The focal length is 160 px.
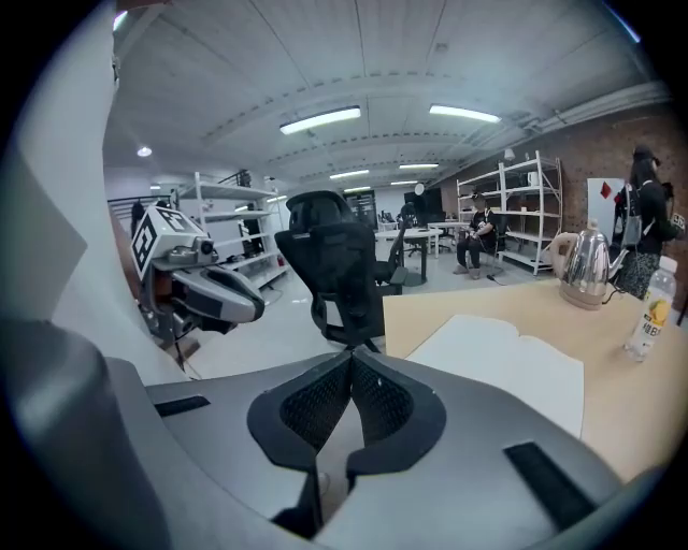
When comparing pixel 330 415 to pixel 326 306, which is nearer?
pixel 330 415

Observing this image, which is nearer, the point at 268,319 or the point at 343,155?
the point at 268,319

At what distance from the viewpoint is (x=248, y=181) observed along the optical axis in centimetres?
319.1

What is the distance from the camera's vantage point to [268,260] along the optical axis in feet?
11.514

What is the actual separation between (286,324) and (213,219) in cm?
186.4

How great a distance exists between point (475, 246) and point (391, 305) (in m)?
2.406

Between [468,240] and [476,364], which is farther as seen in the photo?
[468,240]

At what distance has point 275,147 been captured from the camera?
9.075 feet

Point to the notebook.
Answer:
(505, 365)

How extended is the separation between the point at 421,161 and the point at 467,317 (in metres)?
5.783

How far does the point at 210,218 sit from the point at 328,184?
3930 millimetres

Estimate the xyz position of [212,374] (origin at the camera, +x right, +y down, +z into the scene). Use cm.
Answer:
(-122.1, 88.4, 103.2)

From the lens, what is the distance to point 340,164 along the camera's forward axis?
14.135 feet

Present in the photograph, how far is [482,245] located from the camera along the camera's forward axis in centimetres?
198.0

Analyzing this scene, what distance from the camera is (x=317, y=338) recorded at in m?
1.452

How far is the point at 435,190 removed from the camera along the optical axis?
12.454 feet

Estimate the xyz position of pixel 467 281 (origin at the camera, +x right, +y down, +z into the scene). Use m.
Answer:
(1.695, 0.115, 2.085)

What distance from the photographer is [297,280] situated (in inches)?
121.44
